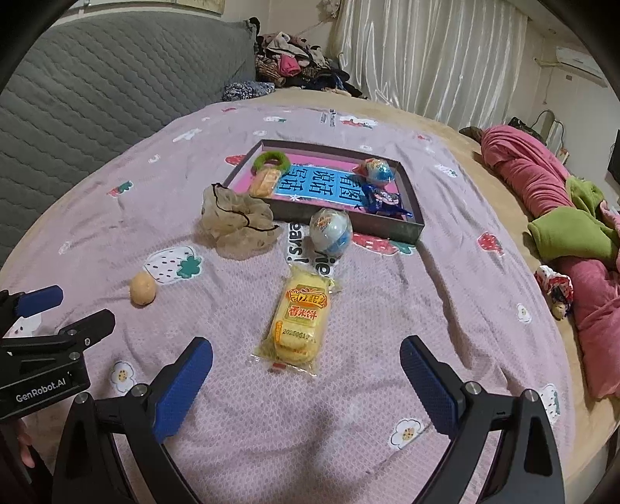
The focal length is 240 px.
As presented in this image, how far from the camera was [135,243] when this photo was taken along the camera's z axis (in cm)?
26.1

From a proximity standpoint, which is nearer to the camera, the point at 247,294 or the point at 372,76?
the point at 247,294

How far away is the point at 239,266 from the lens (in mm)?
260

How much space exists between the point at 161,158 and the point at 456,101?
9.647ft

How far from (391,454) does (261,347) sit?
0.145m

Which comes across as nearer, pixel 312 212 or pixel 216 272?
pixel 216 272

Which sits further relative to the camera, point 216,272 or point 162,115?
point 162,115

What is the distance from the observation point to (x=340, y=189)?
396 millimetres

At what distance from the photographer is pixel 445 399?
0.210 feet

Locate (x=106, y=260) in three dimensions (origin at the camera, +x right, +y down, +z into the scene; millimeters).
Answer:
(-272, -14, 236)

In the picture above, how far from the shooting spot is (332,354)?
19.7 cm

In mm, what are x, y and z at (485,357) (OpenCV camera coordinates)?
(189, 92, 189)

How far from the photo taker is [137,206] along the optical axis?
309 mm

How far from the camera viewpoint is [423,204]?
39.8 cm

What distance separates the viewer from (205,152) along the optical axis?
0.455 m

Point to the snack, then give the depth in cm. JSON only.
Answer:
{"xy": [300, 320], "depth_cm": 18.9}

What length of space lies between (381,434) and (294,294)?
0.142 m

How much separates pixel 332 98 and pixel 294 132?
907 millimetres
